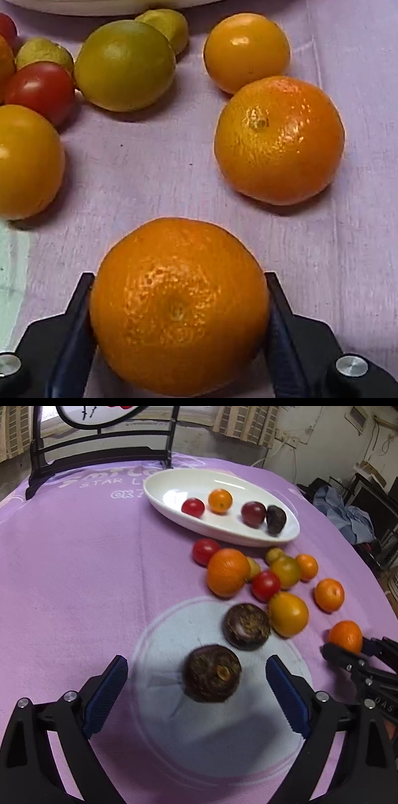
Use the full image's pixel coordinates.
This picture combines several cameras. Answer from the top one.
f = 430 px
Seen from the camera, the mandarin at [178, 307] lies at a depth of 90mm.
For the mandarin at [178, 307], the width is 42mm.
